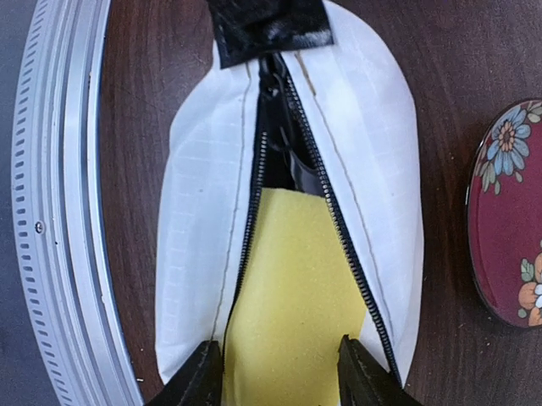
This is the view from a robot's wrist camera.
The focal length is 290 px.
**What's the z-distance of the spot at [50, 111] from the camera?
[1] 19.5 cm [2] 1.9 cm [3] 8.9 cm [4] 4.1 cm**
[1]

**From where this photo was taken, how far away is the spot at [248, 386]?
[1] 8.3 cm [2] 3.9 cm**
[1]

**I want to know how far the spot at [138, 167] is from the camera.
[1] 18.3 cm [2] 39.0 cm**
[1]

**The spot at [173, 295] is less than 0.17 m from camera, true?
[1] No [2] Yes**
[2]

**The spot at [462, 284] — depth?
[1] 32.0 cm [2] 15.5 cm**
[2]

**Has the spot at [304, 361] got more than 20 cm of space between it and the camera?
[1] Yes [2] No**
[2]

